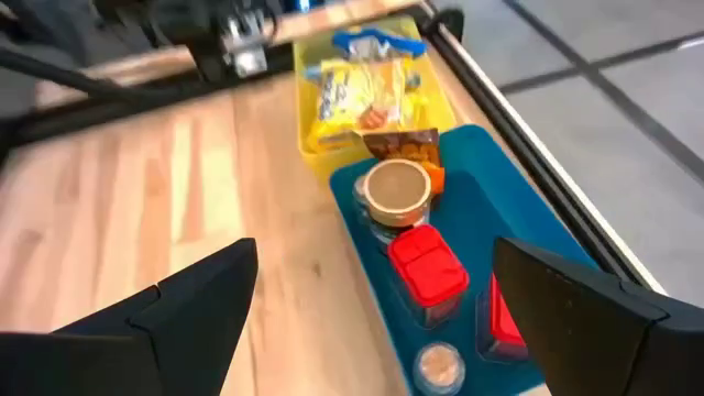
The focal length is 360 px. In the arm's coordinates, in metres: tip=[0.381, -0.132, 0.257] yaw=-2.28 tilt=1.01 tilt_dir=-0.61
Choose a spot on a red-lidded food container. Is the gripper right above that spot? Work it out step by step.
Red-lidded food container: pixel (433, 275)
Spot straight below the gripper: (409, 394)
Offset right in the image ≈ 0.029 m
Offset up in the image ≈ 0.074 m
Image right, in the arm's axes = (cos(yaw), sin(yaw)) = (cos(-2.28), sin(-2.28)) = (-0.651, -0.759)
Image up, in the arm's axes = (-sin(yaw), cos(yaw)) = (0.759, -0.651)
Move = offset right × image right + offset up × image up = 0.029 × (-0.651, -0.759) + 0.074 × (0.759, -0.651) = (0.037, -0.070) m
Target = tip + move = (0.381, -0.132) + (0.037, -0.070) = (0.418, -0.202) m
Distance to move = √(0.037² + (-0.070)²) = 0.079 m
Lined up (within 0.02 m)? 0.079 ≥ 0.02, so no
